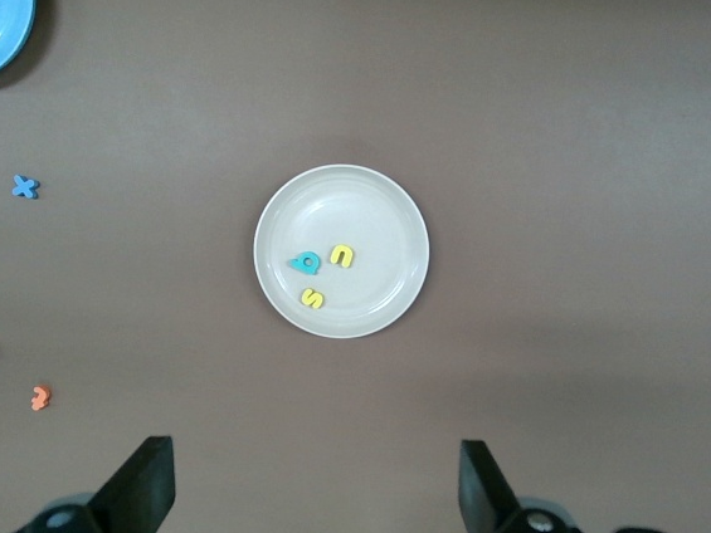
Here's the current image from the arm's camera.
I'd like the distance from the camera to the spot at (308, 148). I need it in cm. 56.2 cm
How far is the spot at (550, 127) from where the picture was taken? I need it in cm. 55.4 cm
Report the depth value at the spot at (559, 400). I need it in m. 0.595 m
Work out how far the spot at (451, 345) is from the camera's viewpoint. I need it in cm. 58.9 cm
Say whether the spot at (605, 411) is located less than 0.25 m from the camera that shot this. No
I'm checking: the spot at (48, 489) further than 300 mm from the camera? Yes
